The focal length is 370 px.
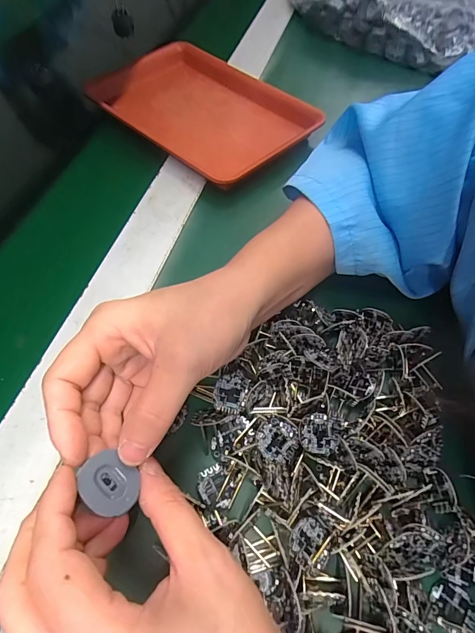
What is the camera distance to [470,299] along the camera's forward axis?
237 millimetres

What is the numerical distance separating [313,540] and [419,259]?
183mm

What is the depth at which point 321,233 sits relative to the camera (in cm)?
23.8

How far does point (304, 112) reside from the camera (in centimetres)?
39.4

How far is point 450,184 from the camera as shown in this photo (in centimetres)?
21.2

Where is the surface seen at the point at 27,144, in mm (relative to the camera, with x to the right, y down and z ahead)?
(-728, -597, 1283)

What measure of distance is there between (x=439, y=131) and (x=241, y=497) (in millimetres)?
251

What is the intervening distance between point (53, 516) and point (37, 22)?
1.348m

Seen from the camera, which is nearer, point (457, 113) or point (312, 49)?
point (457, 113)

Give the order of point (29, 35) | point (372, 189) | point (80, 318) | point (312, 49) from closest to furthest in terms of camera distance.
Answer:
point (372, 189)
point (80, 318)
point (312, 49)
point (29, 35)

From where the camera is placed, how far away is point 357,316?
0.858 ft

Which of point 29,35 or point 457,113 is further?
point 29,35

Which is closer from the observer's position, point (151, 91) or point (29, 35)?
point (151, 91)

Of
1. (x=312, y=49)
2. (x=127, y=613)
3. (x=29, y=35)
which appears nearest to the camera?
(x=127, y=613)

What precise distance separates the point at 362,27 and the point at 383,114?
35.4 cm

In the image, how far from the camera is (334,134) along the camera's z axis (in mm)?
307

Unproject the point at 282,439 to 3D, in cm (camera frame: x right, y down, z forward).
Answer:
(2.6, 7.1, 21.3)

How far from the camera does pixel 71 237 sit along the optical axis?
535mm

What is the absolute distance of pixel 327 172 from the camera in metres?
0.266

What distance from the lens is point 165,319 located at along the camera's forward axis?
0.179 metres

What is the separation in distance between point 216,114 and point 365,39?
0.264 m

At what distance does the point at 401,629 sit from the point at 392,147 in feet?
0.894

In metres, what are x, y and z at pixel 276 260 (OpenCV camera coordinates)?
(0.023, -0.033, 0.219)
